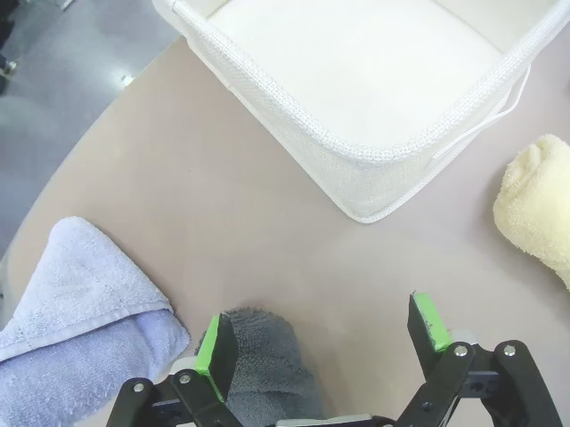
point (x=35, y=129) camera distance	1.640 m
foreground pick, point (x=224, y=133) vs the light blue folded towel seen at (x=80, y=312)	the light blue folded towel seen at (x=80, y=312)
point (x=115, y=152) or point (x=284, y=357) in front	point (x=284, y=357)
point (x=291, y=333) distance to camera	0.221 m
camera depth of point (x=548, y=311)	0.192 m
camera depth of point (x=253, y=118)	0.270 m
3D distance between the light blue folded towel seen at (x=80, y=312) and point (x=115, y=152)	0.180 m
